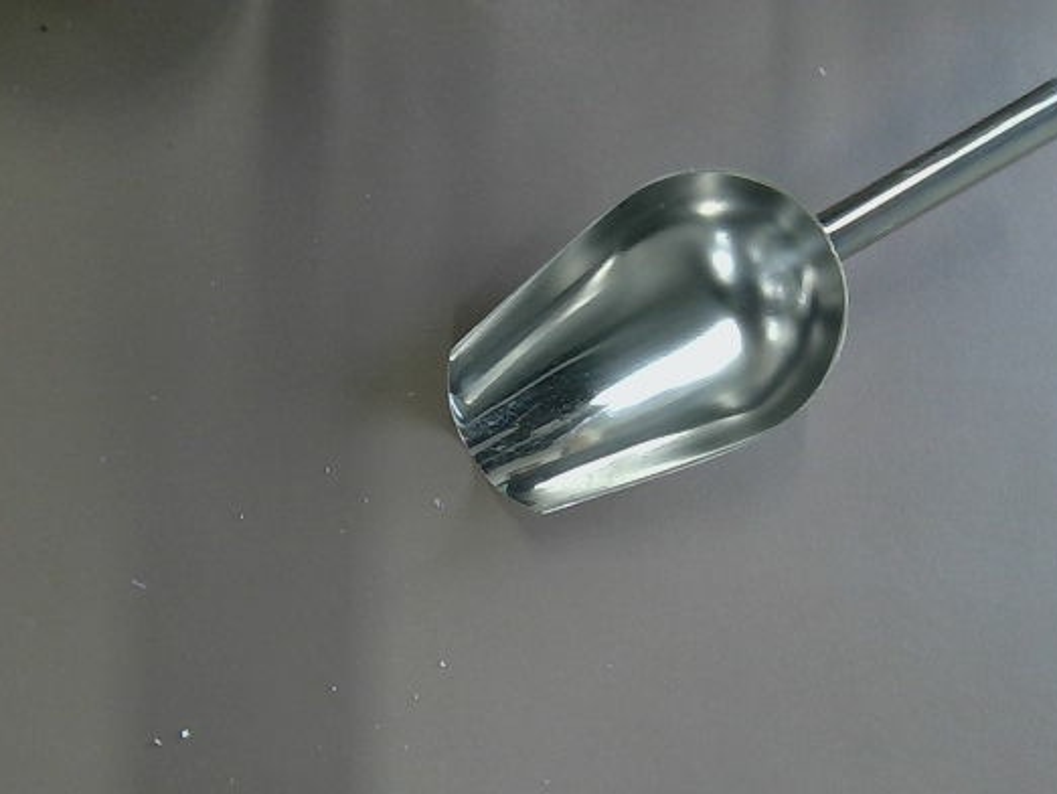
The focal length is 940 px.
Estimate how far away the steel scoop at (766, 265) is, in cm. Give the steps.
True size ≈ 8.1 cm
Edge pixels: (698, 172), (835, 358)
Size in pixels = √((835 - 698)² + (358 - 172)²) = 231 px
Depth = focal length · true size / size in pixels = 940 · 8.1 / 231 = 33.0 cm
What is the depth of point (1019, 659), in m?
0.368
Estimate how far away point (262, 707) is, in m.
0.360
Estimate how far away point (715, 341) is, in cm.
33.2
